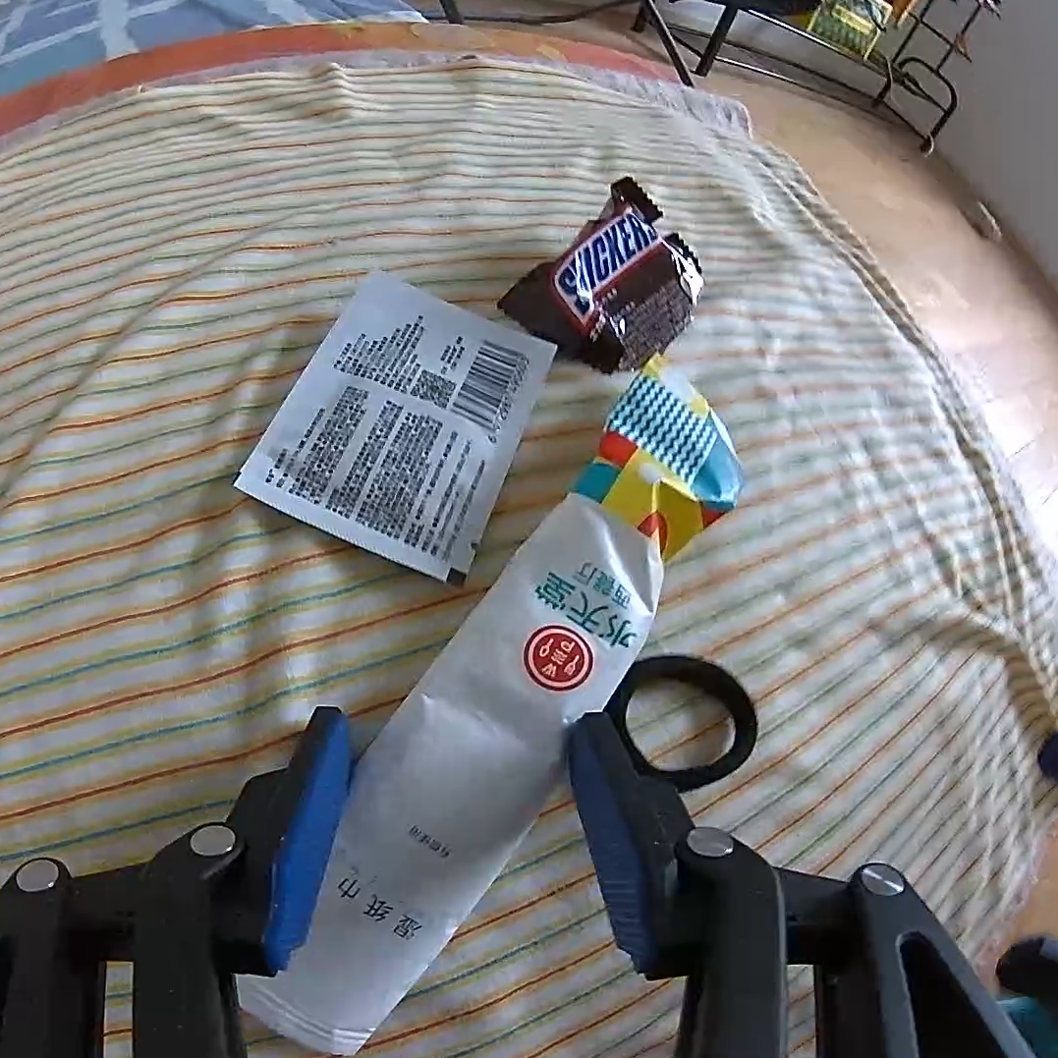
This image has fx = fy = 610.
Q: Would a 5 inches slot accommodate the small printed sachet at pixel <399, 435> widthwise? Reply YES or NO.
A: YES
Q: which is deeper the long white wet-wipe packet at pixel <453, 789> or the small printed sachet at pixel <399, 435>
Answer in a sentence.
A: The small printed sachet is the more distant one.
